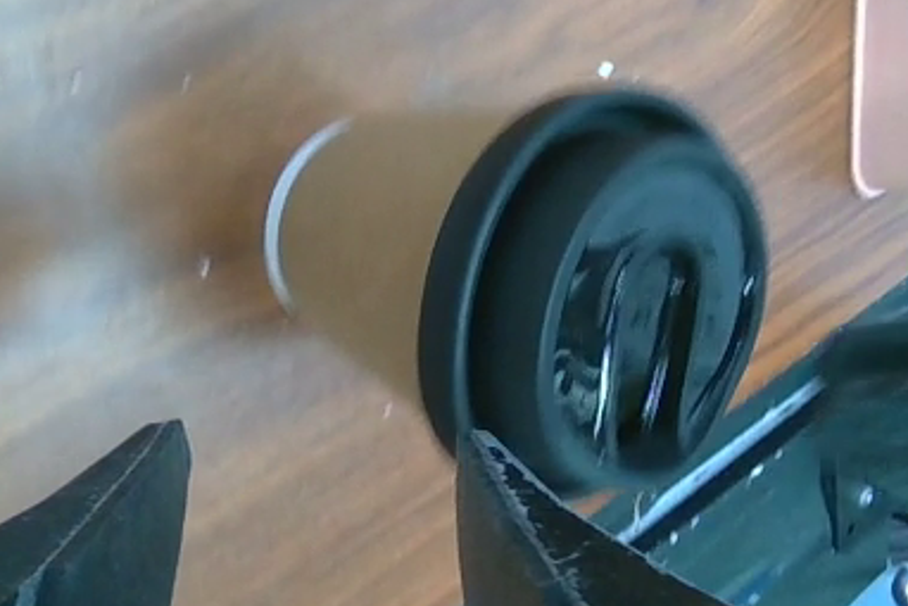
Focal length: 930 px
<question>Along the approach direction, how far is the black lid at pixel <600, 243> past the fingertips? No need to be exact.</question>
<answer>0.03 metres along the approach axis.</answer>
<question>Is the target, the black lid at pixel <600, 243>, left or right of where the fingers are?</question>
<answer>The black lid at pixel <600, 243>? right.</answer>
